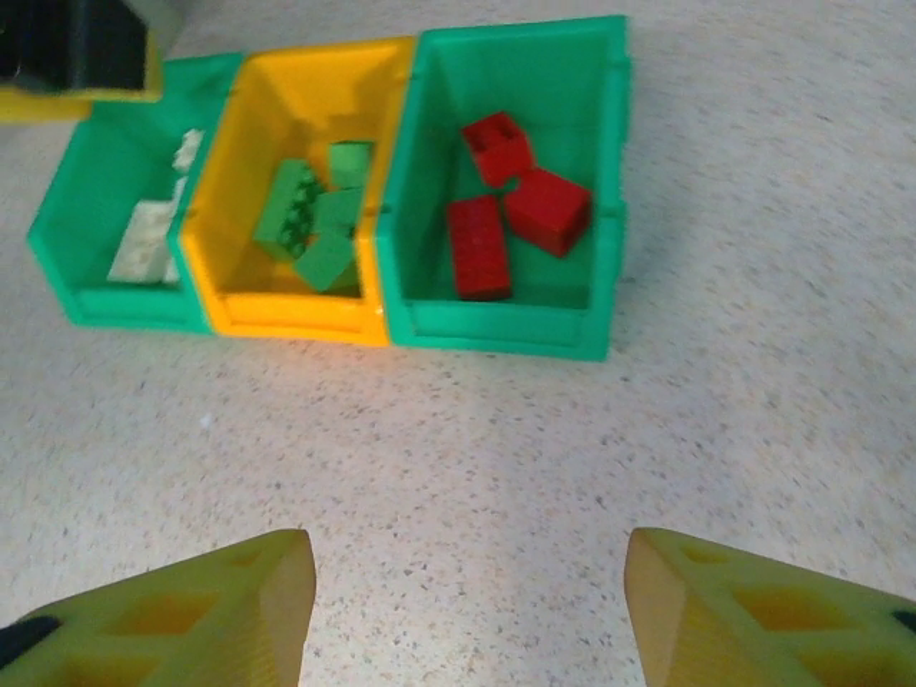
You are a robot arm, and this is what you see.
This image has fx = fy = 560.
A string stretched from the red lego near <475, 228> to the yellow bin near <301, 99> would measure 16 cm.
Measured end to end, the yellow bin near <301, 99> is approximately 18 cm.
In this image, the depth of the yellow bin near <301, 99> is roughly 38 cm.
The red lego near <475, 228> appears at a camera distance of 34 cm.
